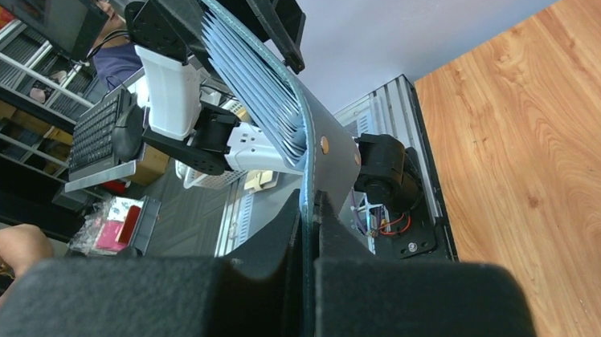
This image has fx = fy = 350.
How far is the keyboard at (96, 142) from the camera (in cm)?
70.4
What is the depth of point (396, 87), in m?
0.758
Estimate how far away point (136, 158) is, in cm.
53.6
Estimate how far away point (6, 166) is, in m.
3.598
